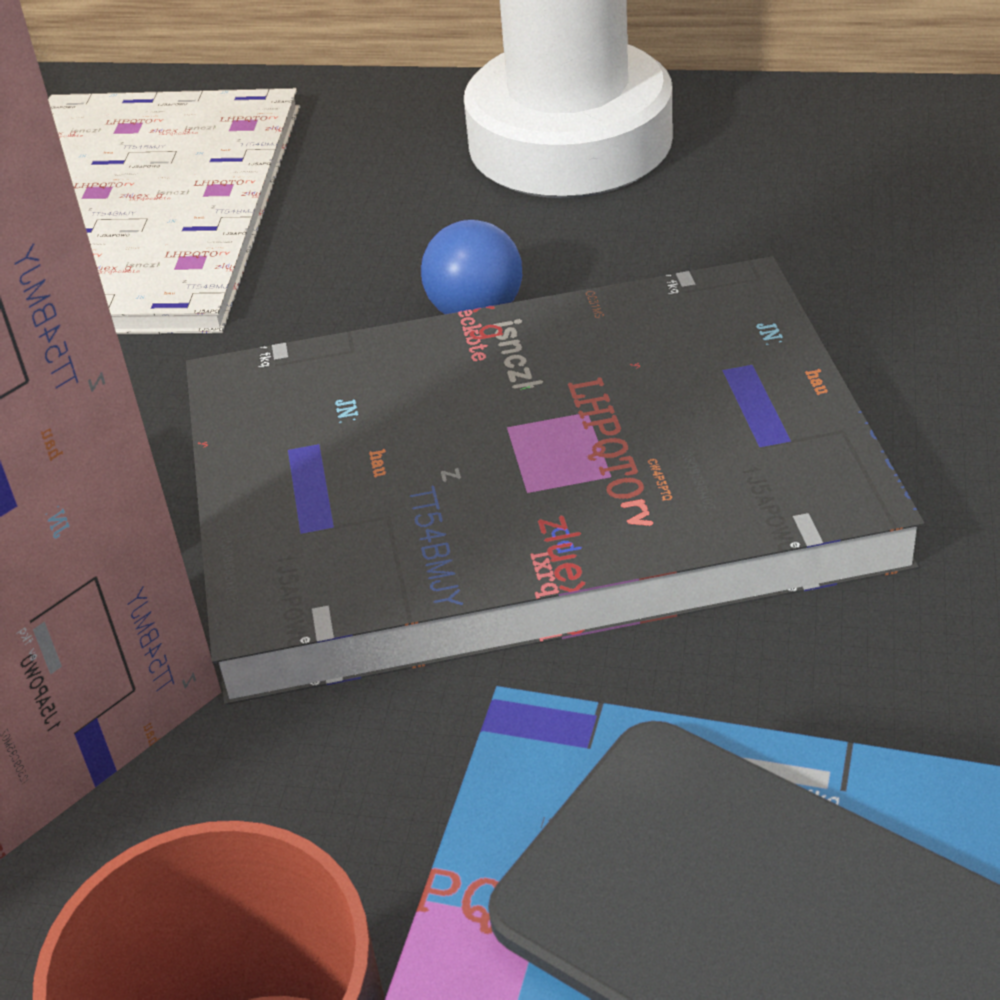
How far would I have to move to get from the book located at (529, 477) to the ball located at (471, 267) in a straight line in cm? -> Approximately 12.0 centimeters.
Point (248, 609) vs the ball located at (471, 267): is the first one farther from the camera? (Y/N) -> N.
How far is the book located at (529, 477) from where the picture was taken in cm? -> Roughly 60.1 centimeters.
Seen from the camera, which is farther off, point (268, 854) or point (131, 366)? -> Probably point (131, 366).
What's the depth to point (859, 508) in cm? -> Approximately 57.6 centimeters.
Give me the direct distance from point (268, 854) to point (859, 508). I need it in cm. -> Roughly 25.5 centimeters.
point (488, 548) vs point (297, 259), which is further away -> Point (297, 259).
